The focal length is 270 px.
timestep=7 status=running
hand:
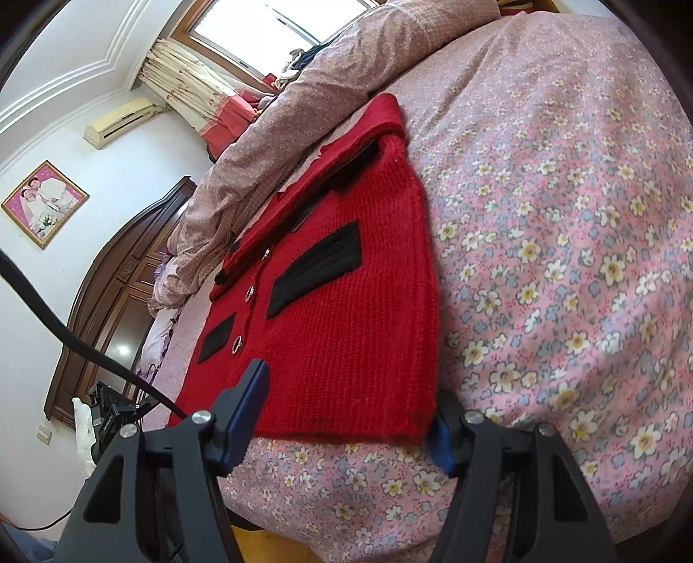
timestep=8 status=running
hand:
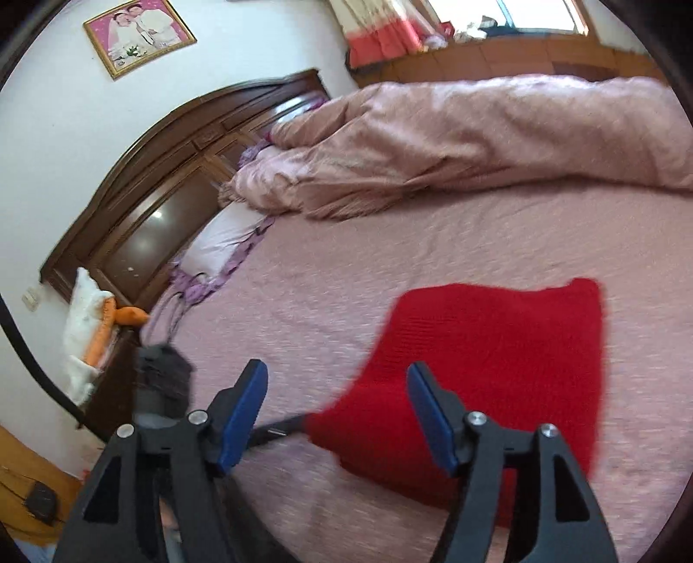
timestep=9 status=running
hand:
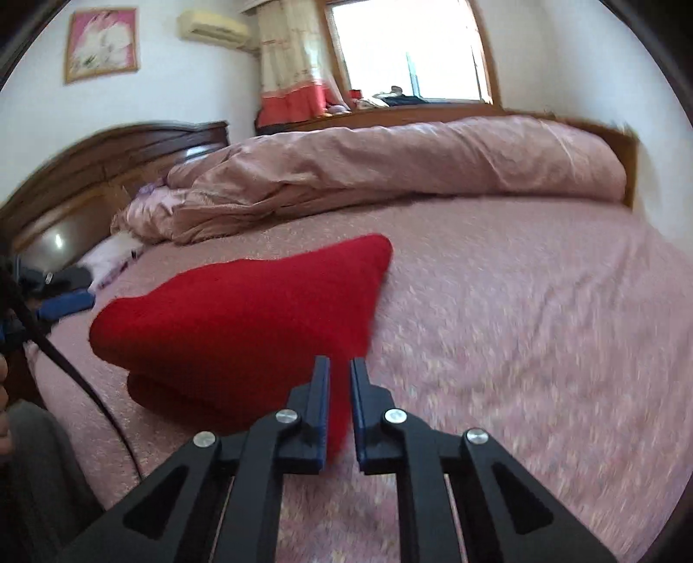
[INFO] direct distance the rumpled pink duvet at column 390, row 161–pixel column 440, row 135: 0.134 m
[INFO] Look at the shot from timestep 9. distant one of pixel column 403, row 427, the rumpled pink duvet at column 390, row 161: the rumpled pink duvet at column 390, row 161
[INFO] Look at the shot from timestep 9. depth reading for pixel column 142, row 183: 1.067 m
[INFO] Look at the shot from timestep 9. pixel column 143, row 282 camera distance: 0.502 m
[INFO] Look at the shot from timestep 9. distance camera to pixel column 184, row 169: 0.991 m
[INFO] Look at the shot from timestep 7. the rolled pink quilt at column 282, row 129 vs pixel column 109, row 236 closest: the rolled pink quilt at column 282, row 129
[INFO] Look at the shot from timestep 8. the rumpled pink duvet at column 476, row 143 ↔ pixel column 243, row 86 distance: 1.502 m
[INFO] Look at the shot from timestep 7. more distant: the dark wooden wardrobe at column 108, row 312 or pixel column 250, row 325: the dark wooden wardrobe at column 108, row 312
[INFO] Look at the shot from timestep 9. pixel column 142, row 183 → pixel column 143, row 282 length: 1.009 m
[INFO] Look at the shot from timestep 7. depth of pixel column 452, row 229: 0.124 m
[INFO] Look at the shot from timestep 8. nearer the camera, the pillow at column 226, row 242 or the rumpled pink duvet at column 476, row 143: the rumpled pink duvet
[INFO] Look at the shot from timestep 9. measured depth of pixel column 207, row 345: 0.141 m
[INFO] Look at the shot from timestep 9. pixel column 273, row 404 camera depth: 0.147 m
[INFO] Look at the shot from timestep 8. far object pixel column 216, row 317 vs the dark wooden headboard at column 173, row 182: the dark wooden headboard at column 173, row 182
